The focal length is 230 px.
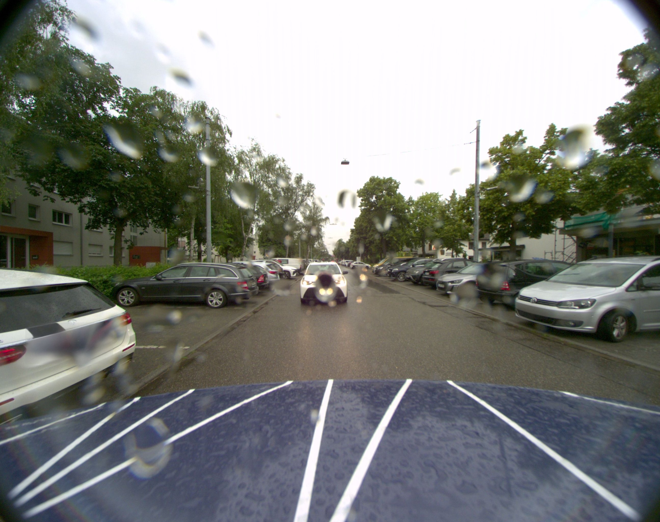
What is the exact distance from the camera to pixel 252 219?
28518 mm

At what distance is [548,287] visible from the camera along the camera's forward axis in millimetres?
5816

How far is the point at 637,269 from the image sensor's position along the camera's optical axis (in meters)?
4.77

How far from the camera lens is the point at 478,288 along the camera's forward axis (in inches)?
325

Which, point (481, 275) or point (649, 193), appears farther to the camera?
point (649, 193)

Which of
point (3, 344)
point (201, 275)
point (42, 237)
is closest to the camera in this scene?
point (3, 344)

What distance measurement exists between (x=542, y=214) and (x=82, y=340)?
80.3 ft

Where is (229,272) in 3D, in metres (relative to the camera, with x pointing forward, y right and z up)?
(7.72, -3.41, -0.31)

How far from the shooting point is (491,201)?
16429 millimetres

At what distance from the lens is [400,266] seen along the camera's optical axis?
17857 mm

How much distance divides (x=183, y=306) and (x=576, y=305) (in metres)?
10.1

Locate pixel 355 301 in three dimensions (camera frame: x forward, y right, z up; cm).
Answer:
(946, 99, -153)

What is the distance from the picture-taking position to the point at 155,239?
108ft

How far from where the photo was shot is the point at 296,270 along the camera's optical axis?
2058 cm

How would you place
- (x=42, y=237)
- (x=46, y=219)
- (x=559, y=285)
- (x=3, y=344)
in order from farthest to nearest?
(x=46, y=219) > (x=42, y=237) > (x=559, y=285) > (x=3, y=344)

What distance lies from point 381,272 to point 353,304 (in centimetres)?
1489

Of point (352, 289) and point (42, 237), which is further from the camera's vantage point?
point (42, 237)

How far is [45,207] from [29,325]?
88.4ft

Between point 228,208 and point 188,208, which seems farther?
point 228,208

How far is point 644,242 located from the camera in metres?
16.7

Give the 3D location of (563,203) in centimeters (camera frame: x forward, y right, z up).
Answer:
(1588, 1592, 413)

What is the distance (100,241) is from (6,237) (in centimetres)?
1247

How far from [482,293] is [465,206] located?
49.2ft
